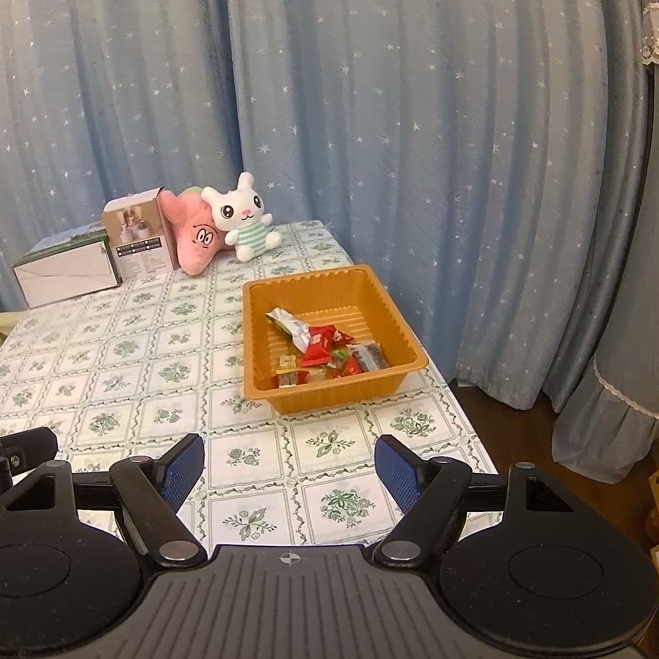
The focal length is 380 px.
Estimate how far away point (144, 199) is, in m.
0.746
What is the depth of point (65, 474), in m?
0.077
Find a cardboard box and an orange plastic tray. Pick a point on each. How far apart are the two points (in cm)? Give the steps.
Cardboard box: at (142, 239), depth ≈ 78.7 cm
Orange plastic tray: at (348, 298), depth ≈ 63.4 cm
Offset across the image ≈ 45.9 cm
Depth offset = 78.7 − 63.4 = 15.3 cm
Total distance = √(offset across the image² + depth offset²) = √(45.9² + 15.3²) = 48.4 cm
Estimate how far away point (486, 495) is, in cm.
8.1
